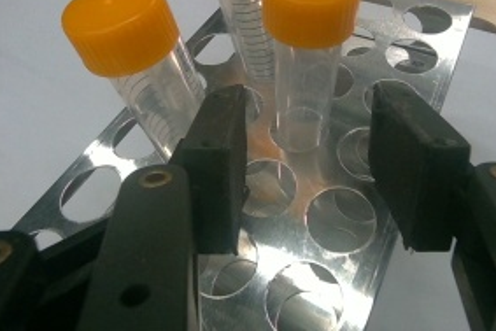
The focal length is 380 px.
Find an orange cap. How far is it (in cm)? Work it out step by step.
Position in the image: (120, 28)
Opposite edges: (76, 49), (167, 4)
Size in pixels = √((167 − 76)² + (49 − 4)²) = 102 px
Real size ≈ 2.0 cm
Depth = focal length × real size / size in pixels = 380 × 2.0 / 102 = 7.5 cm
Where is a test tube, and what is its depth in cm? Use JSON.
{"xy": [321, 6], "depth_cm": 6.3}
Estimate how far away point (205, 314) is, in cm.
9.1
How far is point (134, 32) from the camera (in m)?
0.07
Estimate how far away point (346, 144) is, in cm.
11.8
